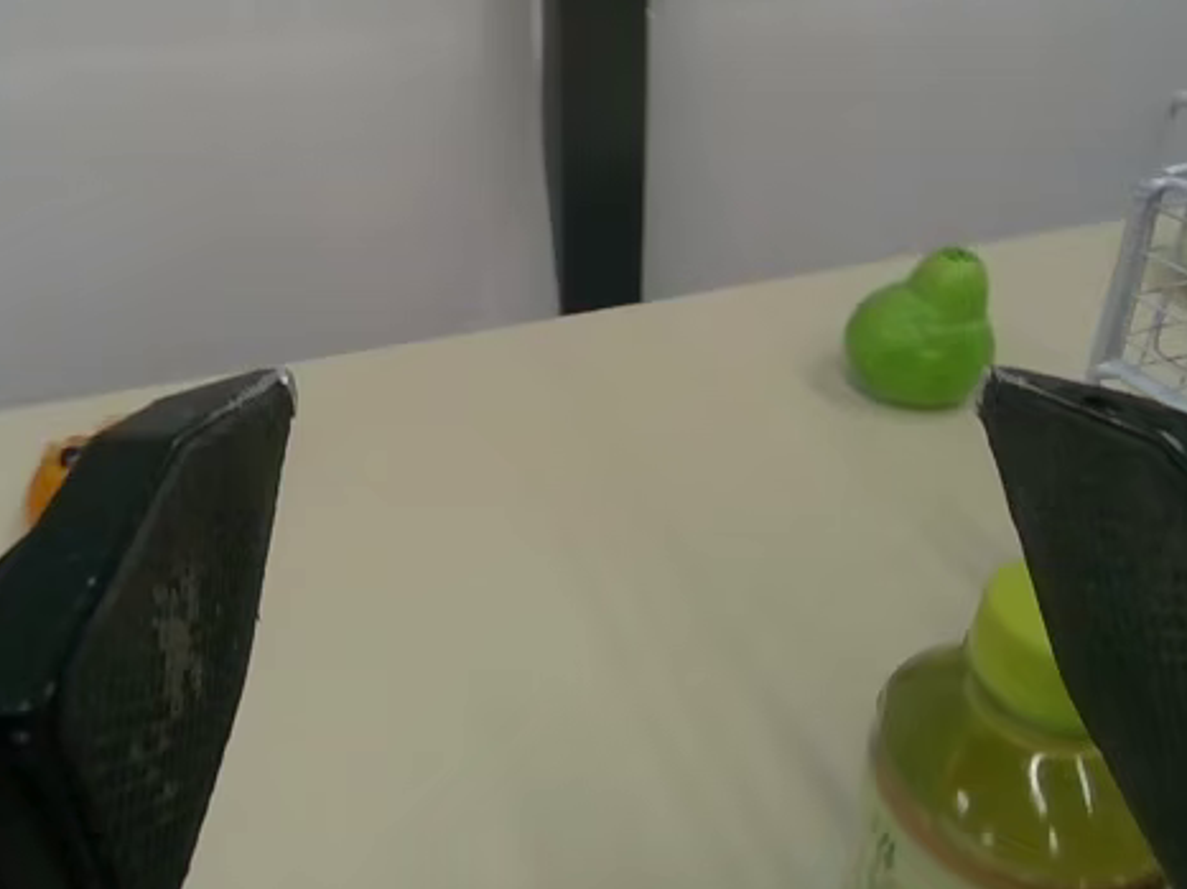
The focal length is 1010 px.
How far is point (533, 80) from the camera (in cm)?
72.0
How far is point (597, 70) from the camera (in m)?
0.72
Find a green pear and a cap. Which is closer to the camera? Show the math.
Green pear: at (920, 342), depth ≈ 51.6 cm
Cap: at (1012, 683), depth ≈ 19.6 cm
Depths: 19.6 < 51.6
Answer: cap
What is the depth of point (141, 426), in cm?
7.9
